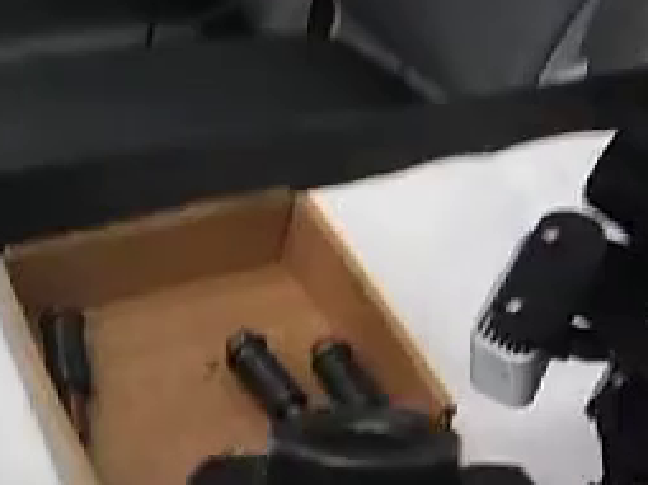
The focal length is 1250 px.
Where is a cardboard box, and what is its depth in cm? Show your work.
Position in the image: (163, 285)
Opposite edges: (41, 422), (363, 272)
Apparent size = √((363 - 41)² + (422 - 272)²) = 355 px
True size ≈ 16.1 cm
Depth = focal length × true size / apparent size = 1250 × 16.1 / 355 = 56.7 cm
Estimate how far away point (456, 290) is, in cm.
63.8
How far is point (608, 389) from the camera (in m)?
0.42
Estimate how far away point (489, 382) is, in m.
0.42
